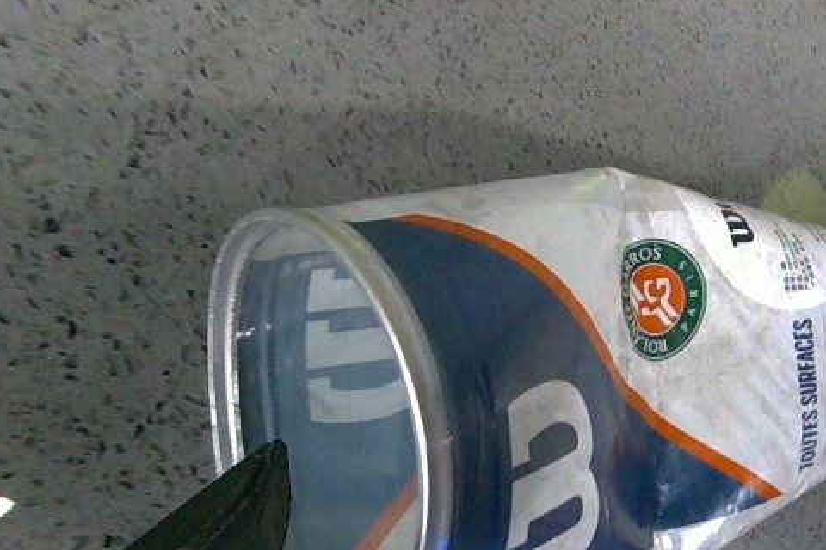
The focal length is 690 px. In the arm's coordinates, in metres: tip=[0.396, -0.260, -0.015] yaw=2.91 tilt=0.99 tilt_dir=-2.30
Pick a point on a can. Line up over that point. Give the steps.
Can: pixel (539, 391)
Going straight down, the gripper lands at: (522, 476)
Gap right in the image: about 0.003 m
Gap up in the image: about 0.014 m
Image right, in the arm's axes = (cos(yaw), sin(yaw)) = (cos(2.91), sin(2.91)) = (-0.973, 0.230)
Image up, in the arm's axes = (-sin(yaw), cos(yaw)) = (-0.230, -0.973)
Move = gap right * image right + gap up * image up = 0.003 * (-0.973, 0.230) + 0.014 * (-0.230, -0.973) = (-0.006, -0.013) m
Goal = tip + move = (0.396, -0.260) + (-0.006, -0.013) = (0.390, -0.273) m
Length of the move = sqrt((-0.006)^2 + (-0.013)^2) = 0.014 m
Lined up to begin with (within 0.02 m)? 0.014 < 0.02, so yes
